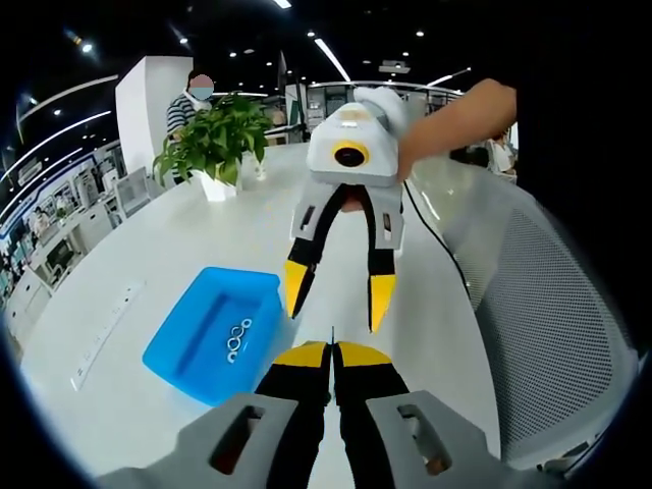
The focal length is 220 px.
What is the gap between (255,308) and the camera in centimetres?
27.2

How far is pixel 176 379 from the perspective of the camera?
166 mm

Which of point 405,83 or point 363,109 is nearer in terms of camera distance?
point 363,109

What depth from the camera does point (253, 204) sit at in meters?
0.58

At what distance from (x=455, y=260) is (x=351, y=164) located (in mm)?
280

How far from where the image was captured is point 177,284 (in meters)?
0.31

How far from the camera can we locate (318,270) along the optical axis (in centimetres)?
33.3

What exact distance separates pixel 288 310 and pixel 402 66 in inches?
247.31

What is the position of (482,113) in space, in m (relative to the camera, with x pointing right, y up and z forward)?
(0.201, 0.173, 0.189)

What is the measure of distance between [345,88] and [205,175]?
6.21 meters

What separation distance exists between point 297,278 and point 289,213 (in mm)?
352

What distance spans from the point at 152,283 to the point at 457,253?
0.59 metres

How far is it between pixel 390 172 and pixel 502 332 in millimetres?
251

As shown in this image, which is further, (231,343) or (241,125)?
(241,125)

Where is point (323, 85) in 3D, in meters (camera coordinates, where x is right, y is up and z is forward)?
(-0.187, 4.641, 4.995)

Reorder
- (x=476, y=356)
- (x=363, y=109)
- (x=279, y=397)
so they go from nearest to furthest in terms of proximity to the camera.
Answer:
(x=279, y=397) → (x=363, y=109) → (x=476, y=356)

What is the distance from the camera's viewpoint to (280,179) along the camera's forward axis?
0.76 m

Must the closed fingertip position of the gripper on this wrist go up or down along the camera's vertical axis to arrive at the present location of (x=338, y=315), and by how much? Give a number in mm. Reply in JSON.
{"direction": "down", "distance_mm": 30}

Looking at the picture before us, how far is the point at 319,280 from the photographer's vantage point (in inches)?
12.40

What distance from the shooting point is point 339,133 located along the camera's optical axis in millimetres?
139

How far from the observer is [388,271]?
17.1 cm

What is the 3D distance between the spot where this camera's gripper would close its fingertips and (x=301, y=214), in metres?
0.12

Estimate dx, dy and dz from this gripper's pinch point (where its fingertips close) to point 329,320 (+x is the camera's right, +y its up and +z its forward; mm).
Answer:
(-4, -35, 139)

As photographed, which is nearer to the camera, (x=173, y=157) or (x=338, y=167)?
(x=338, y=167)

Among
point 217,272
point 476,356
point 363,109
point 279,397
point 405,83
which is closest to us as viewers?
point 279,397

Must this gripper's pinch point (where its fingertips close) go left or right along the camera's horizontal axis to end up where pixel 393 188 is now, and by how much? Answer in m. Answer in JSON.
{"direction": "right", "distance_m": 0.056}

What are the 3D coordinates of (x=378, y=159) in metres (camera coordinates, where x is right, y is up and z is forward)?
(0.037, 0.065, 0.153)
